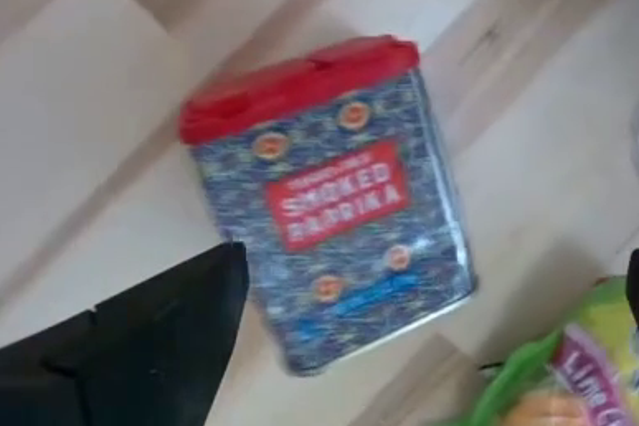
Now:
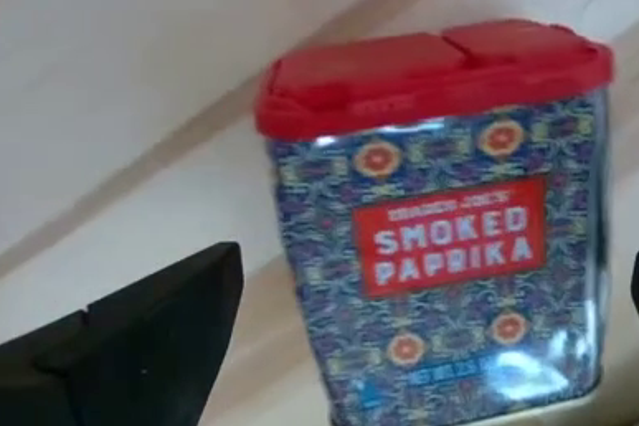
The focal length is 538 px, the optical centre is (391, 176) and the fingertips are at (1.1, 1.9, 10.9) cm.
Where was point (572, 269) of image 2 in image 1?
[431, 202]
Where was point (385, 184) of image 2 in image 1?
[280, 163]
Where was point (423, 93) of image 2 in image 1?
[292, 92]
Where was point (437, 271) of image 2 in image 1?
[335, 222]
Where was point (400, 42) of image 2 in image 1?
[275, 69]
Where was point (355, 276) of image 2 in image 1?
[275, 238]
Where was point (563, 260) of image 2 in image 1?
[423, 196]
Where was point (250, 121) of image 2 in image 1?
[176, 142]
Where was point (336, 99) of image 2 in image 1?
[232, 107]
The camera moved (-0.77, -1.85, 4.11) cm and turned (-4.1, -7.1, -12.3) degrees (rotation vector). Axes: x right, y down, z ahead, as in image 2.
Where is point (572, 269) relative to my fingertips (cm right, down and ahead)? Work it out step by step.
Same point in image 1: (431, 202)
Lens distortion: small
Without the rotation = (431, 202) rotated by (4.1, 7.1, 12.3) degrees = (496, 179)
Disparity in y = 179 - 269 = -90 px
Pixels from centre = 179 - 176 = 3 px
Depth = (focal length * move down - pixels from centre * move ahead) / disparity = (538 * (-1.85) - 3 * 4.11) / (-90) = (-995.3 - 12.33) / (-90) = -1007.63 / (-90) = 11.2 cm
Right of the camera = (x - centre x) * depth / focal length = (572 - 391) * 11.2 / 538 = 3.8 cm
Down from the camera = (y - centre y) * depth / focal length = (269 - 176) * 11.2 / 538 = 1.9 cm
Offset = (right, down, depth) - fingertips = (3.8, 1.9, 11.2) - (1.1, 1.9, 10.9) = (2.7, 0.0, 0.3) cm
Between the fingers? maybe
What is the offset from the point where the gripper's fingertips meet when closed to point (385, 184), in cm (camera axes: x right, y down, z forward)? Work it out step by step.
Same point in image 1: (280, 163)
Lens distortion: small
Without the rotation = (280, 163) rotated by (4.1, 7.1, 12.3) degrees = (357, 109)
Disparity in y = 109 - 184 = -75 px
Pixels from centre = 109 - 176 = -67 px
Depth = (focal length * move down - pixels from centre * move ahead) / disparity = (538 * (-1.85) - (-67) * 4.11) / (-75) = (-995.3 - (-275.37)) / (-75) = -719.93 / (-75) = 9.6 cm
Right of the camera = (x - centre x) * depth / focal length = (385 - 391) * 9.6 / 538 = -0.1 cm
Down from the camera = (y - centre y) * depth / focal length = (184 - 176) * 9.6 / 538 = 0.1 cm
Offset = (right, down, depth) - fingertips = (-0.1, 0.1, 9.6) - (1.1, 1.9, 10.9) = (-1.2, -1.8, -1.3) cm
Between the fingers? no
